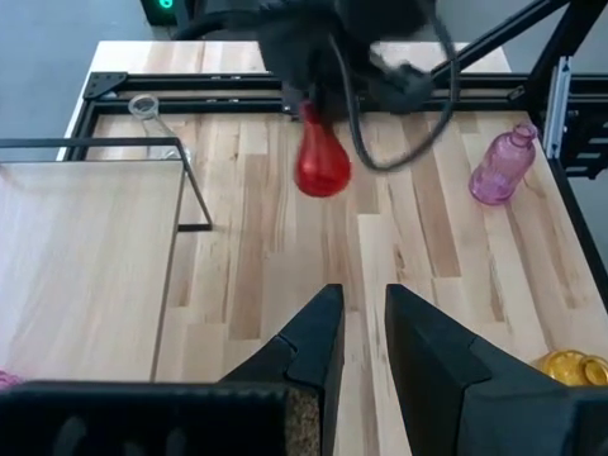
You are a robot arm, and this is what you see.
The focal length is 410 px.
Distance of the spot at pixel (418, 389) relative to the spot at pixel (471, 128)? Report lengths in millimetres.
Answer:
683 mm.
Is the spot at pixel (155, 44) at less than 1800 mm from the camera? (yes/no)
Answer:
Yes.
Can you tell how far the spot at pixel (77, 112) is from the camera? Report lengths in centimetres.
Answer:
68.2 cm.
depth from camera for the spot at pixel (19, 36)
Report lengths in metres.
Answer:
2.144 m.
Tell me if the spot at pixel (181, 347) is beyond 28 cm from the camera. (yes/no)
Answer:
Yes.
